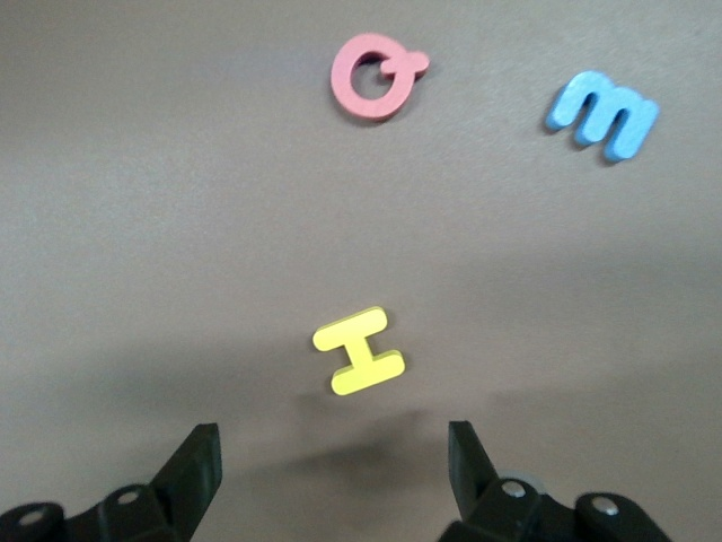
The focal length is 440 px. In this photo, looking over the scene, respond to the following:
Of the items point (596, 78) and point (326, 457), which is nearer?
point (596, 78)

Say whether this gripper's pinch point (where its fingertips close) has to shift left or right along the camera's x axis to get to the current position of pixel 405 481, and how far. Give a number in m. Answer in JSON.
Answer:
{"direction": "right", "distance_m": 0.030}

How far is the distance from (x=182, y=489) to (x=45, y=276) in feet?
0.431

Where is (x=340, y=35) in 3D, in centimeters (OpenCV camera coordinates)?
(-1.0, -9.8, 18.0)

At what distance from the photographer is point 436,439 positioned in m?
0.193

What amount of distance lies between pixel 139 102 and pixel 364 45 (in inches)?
3.87

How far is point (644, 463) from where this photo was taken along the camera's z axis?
0.623ft

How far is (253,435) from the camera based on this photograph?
19.6cm

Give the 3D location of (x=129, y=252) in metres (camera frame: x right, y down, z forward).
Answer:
(-0.103, -0.009, 0.190)

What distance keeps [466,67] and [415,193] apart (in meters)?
0.056

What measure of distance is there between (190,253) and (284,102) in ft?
0.251

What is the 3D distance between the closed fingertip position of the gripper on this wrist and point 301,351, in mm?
41

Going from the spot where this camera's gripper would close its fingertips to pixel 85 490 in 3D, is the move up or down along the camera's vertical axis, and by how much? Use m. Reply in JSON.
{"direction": "down", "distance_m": 0.042}

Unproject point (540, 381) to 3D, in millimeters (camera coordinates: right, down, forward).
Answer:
(77, 47, 189)

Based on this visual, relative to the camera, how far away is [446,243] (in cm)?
18.5

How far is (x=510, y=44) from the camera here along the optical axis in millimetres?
177

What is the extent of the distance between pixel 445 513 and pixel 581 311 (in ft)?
0.356

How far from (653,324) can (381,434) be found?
126 mm

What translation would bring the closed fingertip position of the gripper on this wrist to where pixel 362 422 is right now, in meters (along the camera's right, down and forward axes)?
(0.011, 0.007, 0.030)

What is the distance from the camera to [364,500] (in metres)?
0.197

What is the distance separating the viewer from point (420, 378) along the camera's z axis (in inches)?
7.52

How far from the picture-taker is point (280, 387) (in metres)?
0.194

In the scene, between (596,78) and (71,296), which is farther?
(71,296)

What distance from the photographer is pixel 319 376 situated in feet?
0.633
